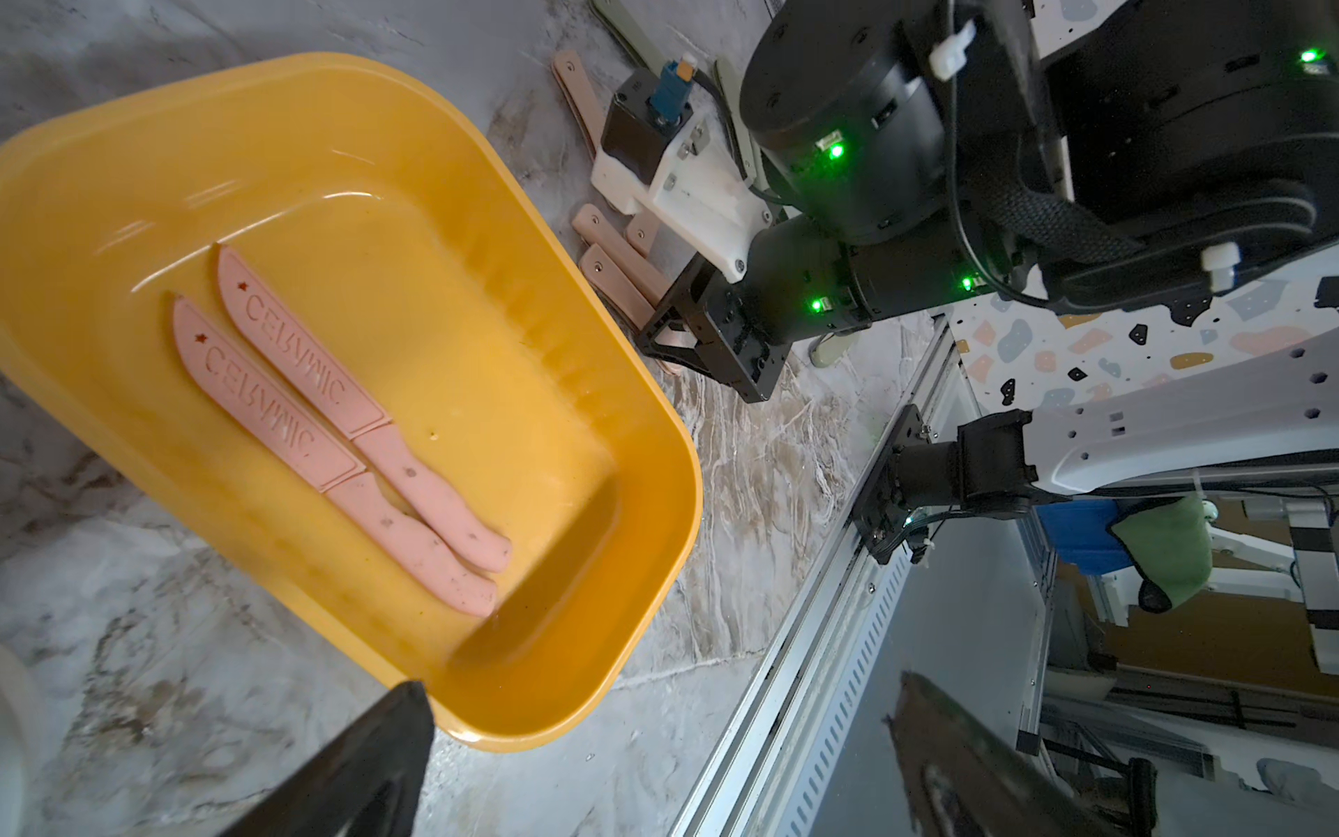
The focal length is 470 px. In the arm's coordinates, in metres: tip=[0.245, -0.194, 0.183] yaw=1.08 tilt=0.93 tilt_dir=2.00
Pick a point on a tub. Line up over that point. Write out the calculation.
Tub: pixel (579, 340)
Going straight down, the gripper lands at: (439, 616)
Error right in the picture ~ 0.046 m
Error up in the picture ~ 0.128 m
Picture right, in the arm's axes = (cos(yaw), sin(yaw)) = (cos(1.08), sin(1.08)) = (0.471, 0.882)
Picture up, in the arm's axes = (-sin(yaw), cos(yaw)) = (-0.882, 0.471)
Move = error right * picture right + error up * picture up = 0.046 * (0.471, 0.882) + 0.128 * (-0.882, 0.471) = (-0.091, 0.101) m
New position = tip + move = (0.245, -0.194) + (-0.091, 0.101) = (0.154, -0.093) m
Length of the move = sqrt((-0.091)**2 + 0.101**2) = 0.136 m
Lined up before moving (within 0.02 m)? 0.136 >= 0.02, so no
